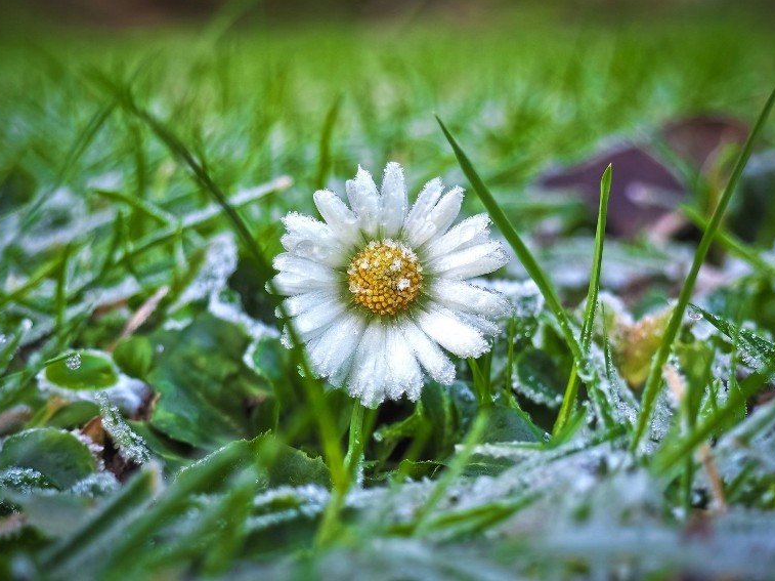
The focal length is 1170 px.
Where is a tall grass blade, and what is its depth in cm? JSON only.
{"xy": [695, 268], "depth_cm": 10.4}
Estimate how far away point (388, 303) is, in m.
0.112
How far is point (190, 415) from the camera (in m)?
0.128
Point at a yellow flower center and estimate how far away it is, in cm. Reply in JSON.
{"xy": [385, 277], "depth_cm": 11.1}
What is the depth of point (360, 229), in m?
0.112
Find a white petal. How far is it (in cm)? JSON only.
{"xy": [370, 367], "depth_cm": 11.0}
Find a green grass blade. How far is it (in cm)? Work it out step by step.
Position in the image: (297, 348)
Endpoints: (128, 93), (334, 536)
Apparent size = √((334 - 128)² + (536 - 93)²) = 489 px
Physical size ≈ 4.1 cm
Depth = focal length × physical size / apparent size = 1170 × 4.1 / 489 = 9.8 cm
